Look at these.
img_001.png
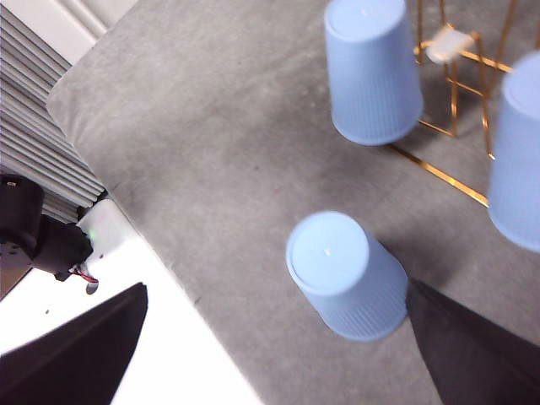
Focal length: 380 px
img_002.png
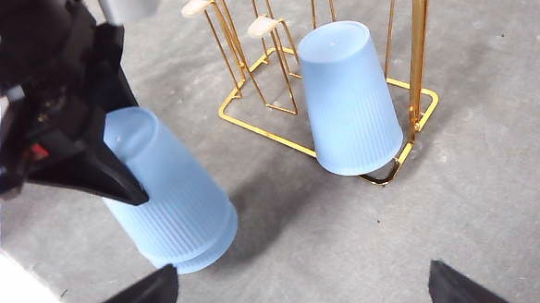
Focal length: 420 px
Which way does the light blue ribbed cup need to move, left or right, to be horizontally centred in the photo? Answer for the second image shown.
right
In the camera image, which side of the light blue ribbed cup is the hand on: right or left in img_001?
left
